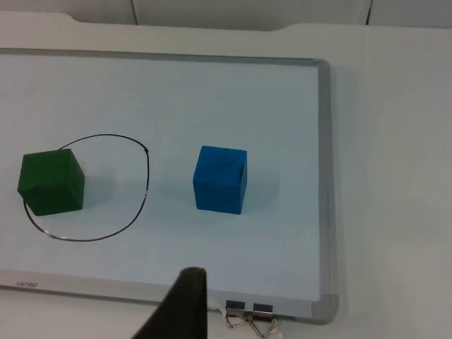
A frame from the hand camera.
Work out how far the green cube seen at (51, 183) is from the camera's viewpoint.
Answer: 0.439m
How wide must the gripper open to fit around the green cube seen at (51, 183)?
Answer: 0.073m
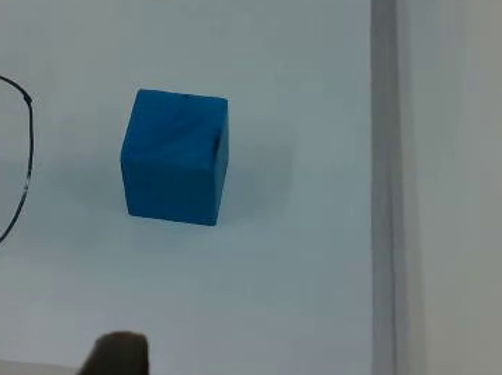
Work out how far the blue cube seen at (176, 156) is from the camera's viewpoint.
Answer: 0.427m
How wide must the gripper open to fit around the blue cube seen at (176, 156)?
Answer: 0.058m
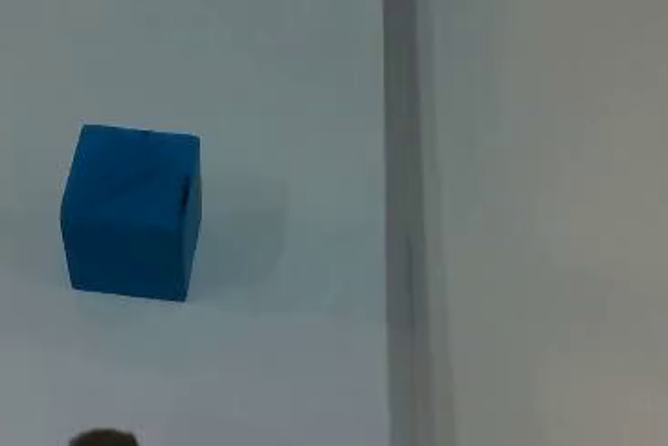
Work out how far the blue cube seen at (131, 208) is from the camera's viewpoint.
Answer: 0.429m
